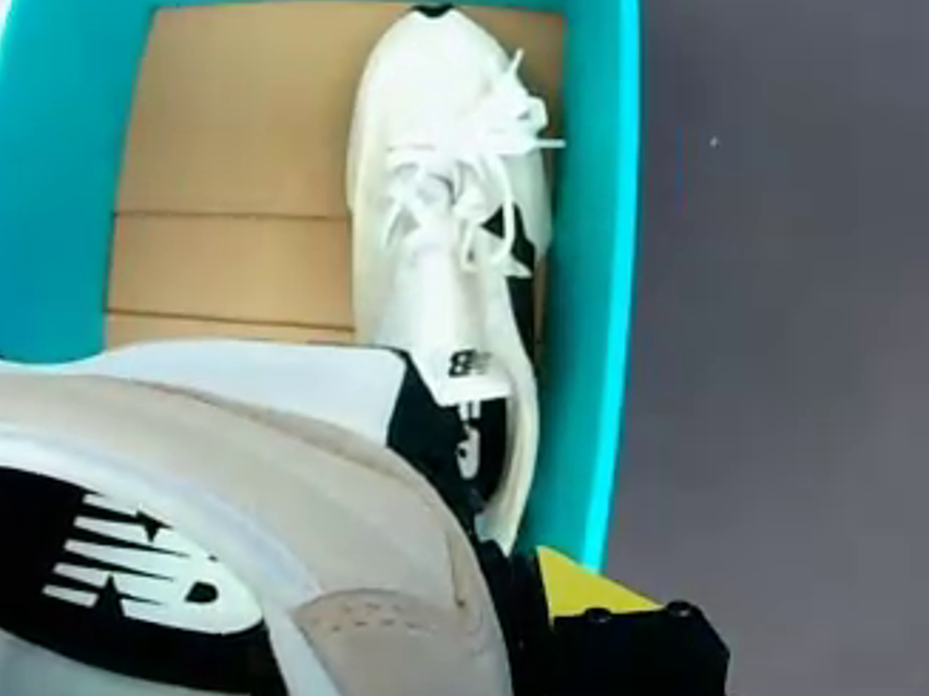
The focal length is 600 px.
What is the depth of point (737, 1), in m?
0.365
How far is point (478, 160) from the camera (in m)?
0.269
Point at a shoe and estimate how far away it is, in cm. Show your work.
Position in the image: (447, 134)
Endpoints: (353, 266), (531, 281)
Apparent size = √((531 - 353)² + (281 - 266)²) = 179 px
Physical size ≈ 8.5 cm
Depth = focal length × physical size / apparent size = 600 × 8.5 / 179 = 28.5 cm
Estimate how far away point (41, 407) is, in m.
0.075
